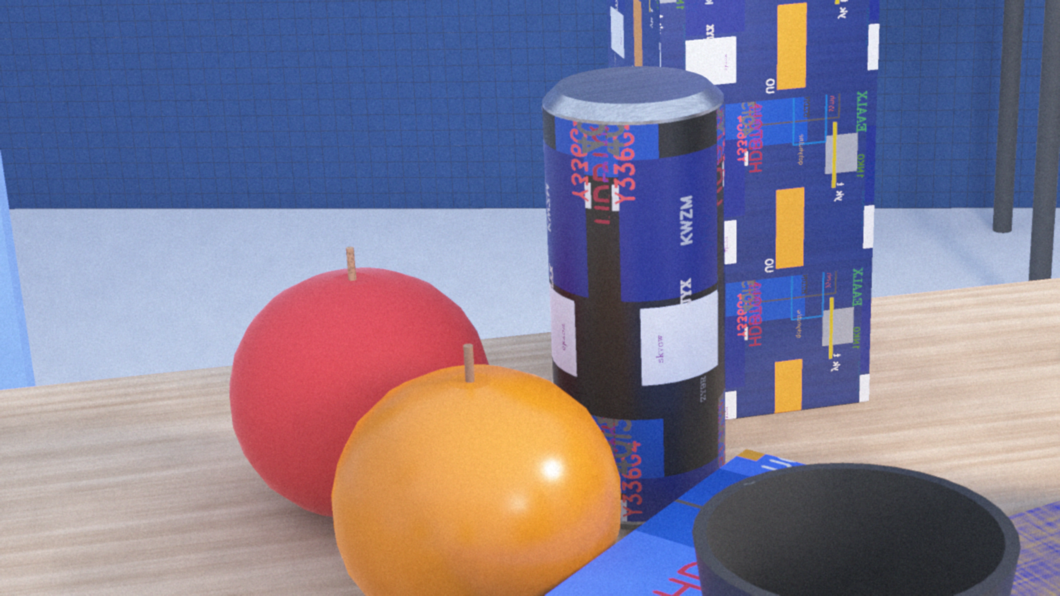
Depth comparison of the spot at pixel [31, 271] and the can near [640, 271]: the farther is the spot at pixel [31, 271].
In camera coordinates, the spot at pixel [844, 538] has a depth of 0.413 m.
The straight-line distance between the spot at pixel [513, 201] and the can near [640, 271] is 2.348 m.
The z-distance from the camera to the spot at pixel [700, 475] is 0.547 m.
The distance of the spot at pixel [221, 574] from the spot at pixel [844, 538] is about 0.207 m.
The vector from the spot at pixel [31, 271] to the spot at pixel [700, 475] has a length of 2.271 m.
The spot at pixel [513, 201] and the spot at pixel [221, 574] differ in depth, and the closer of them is the spot at pixel [221, 574].
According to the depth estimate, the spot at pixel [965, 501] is 0.394 m from the camera.
